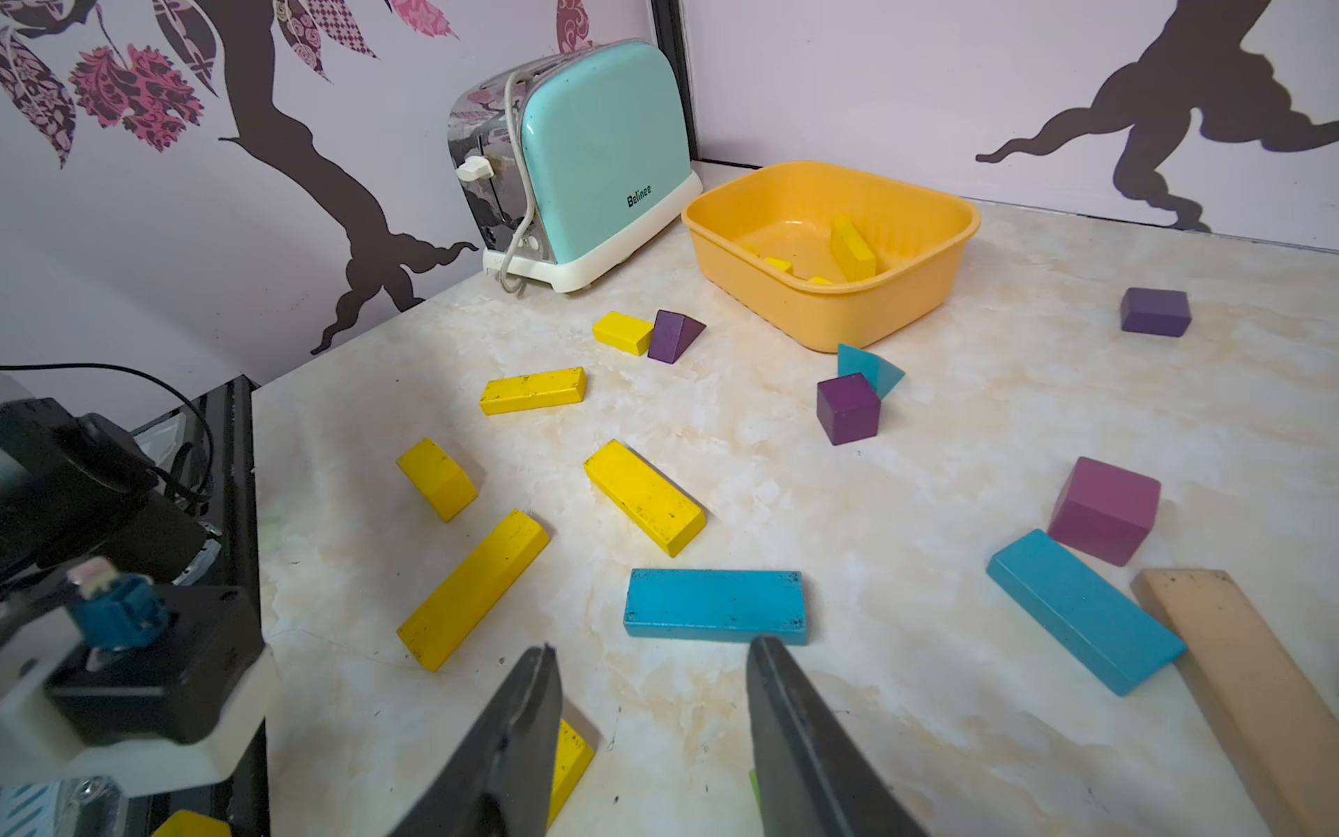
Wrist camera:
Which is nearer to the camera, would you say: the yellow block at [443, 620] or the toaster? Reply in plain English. For the yellow block at [443, 620] versus the toaster, closer to the camera is the yellow block.
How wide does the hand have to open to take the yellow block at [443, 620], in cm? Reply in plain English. The width across the yellow block at [443, 620] works out to 3.1 centimeters.
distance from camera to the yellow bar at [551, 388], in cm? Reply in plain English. In this image, the depth of the yellow bar at [551, 388] is roughly 40.0 centimeters.
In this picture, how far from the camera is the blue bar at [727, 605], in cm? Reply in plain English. The z-distance from the camera to the blue bar at [727, 605] is 23.6 centimeters.
